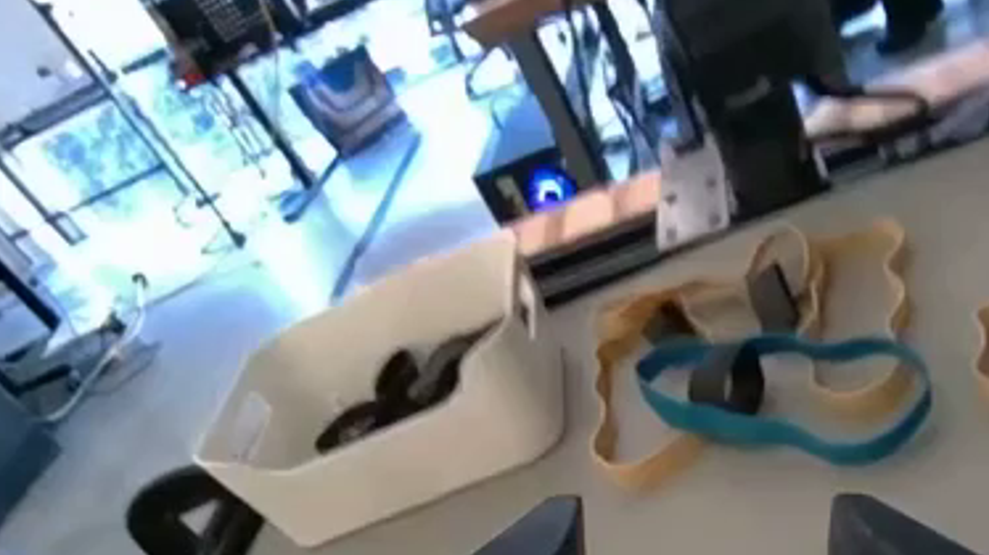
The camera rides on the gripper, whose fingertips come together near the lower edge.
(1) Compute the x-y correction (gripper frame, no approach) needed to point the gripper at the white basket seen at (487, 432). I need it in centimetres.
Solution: Aligning the claw with the white basket seen at (487, 432) in the gripper's own frame takes 8 centimetres to the left and 12 centimetres down.
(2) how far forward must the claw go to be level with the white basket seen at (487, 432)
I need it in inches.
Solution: Looks like 12 inches.
